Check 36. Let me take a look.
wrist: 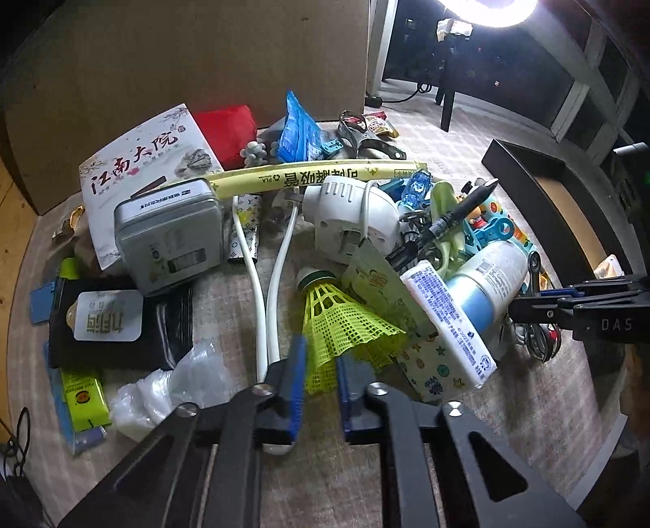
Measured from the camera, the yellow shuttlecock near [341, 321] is 120 millimetres away.
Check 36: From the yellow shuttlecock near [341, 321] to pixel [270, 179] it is 101 millimetres.
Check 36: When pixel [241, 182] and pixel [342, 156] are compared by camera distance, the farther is pixel [342, 156].
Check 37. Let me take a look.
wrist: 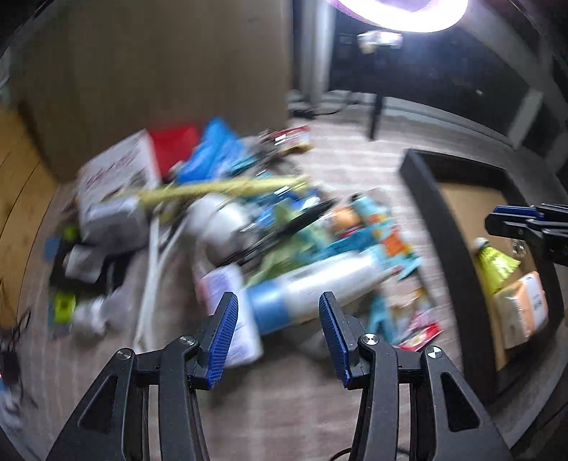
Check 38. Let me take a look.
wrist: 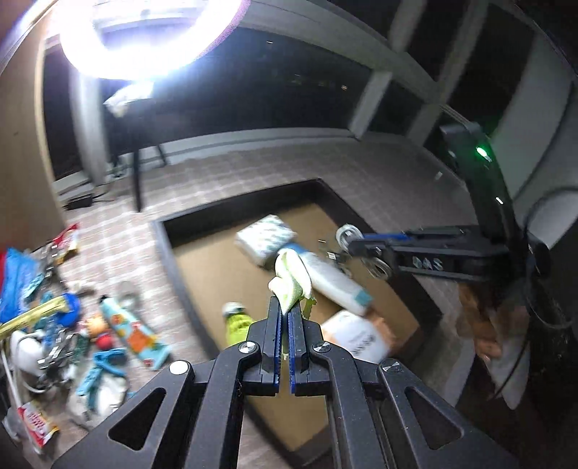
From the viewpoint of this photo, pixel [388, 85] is 677 millimetres away.
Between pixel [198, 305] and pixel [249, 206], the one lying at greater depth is pixel [249, 206].
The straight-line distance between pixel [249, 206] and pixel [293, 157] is 262 millimetres.
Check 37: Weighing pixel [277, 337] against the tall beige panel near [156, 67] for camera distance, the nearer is pixel [277, 337].
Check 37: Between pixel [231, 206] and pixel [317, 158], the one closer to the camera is pixel [231, 206].
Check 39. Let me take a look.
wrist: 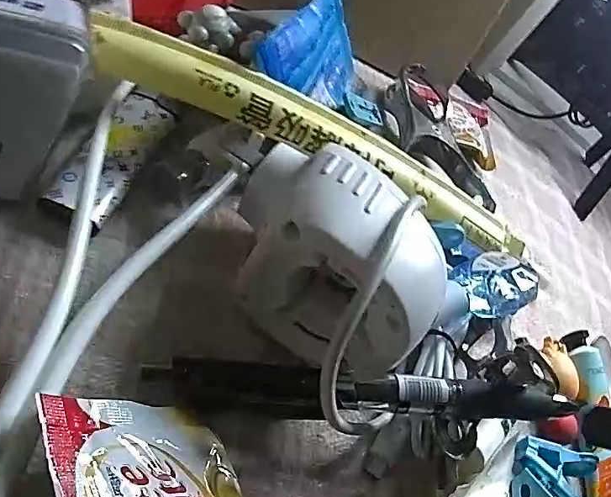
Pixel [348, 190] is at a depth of 142 millimetres.
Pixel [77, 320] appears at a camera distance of 114 millimetres.
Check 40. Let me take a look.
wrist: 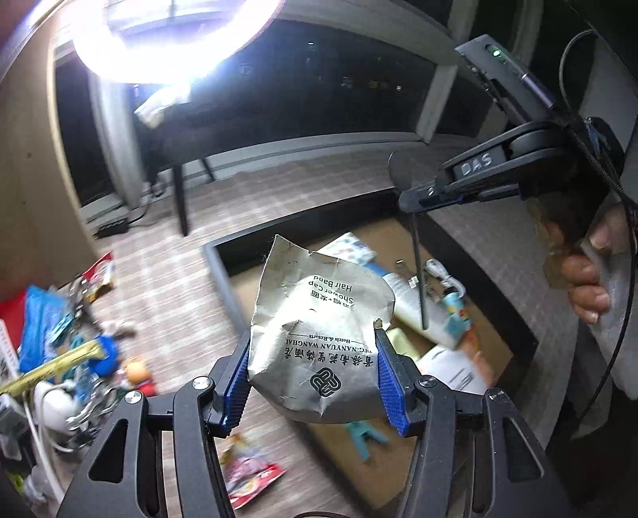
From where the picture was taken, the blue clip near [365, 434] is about 195 millimetres away.
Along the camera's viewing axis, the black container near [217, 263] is 240 millimetres out.
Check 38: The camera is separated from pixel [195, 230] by 313 millimetres.
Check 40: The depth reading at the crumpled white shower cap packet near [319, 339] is 99 millimetres.
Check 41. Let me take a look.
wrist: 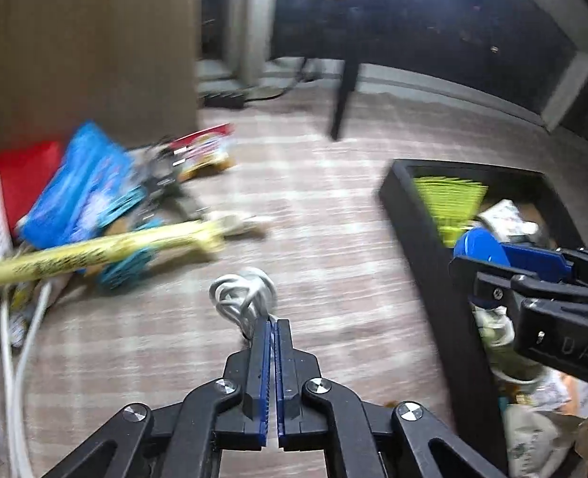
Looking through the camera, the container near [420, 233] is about 226 millimetres away.
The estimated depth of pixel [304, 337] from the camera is 196 millimetres.
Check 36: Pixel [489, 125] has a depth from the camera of 374 millimetres.
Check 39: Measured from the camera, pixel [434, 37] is 312 millimetres away.
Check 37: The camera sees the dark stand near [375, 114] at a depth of 335 millimetres.
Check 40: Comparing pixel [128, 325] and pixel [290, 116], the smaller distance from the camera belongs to pixel [128, 325].
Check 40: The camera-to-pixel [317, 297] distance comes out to 116 millimetres.
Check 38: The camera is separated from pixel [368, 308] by 268 millimetres.
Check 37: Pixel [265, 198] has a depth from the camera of 241 millimetres.
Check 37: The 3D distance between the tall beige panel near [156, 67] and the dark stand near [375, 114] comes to 368 millimetres.
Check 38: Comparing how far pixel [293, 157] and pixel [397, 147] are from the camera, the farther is pixel [397, 147].
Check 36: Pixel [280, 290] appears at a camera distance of 169 millimetres.
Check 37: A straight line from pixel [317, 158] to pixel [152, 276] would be 272 millimetres long.
